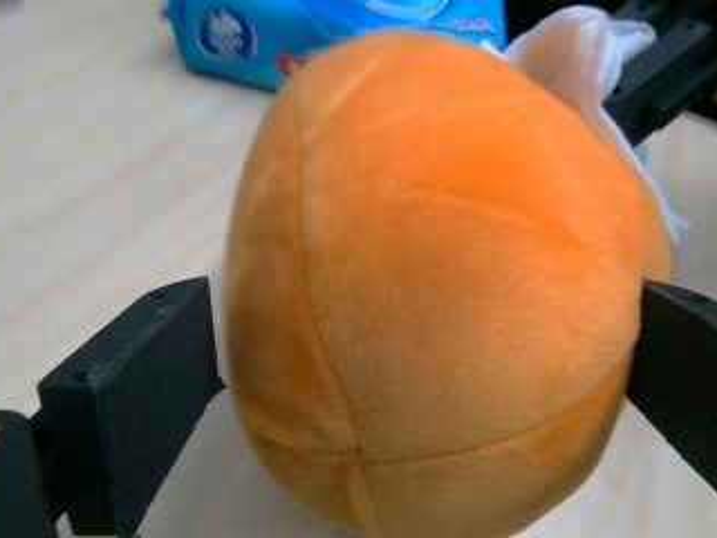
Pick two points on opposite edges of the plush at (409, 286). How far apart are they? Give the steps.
Real span ≈ 7.2 cm
Endpoints: (231, 222), (627, 366)
Apparent span = √((627 − 231)² + (366 − 222)²) = 421 px
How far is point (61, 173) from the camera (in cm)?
22.7
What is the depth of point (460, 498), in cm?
7.5
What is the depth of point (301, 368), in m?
0.073
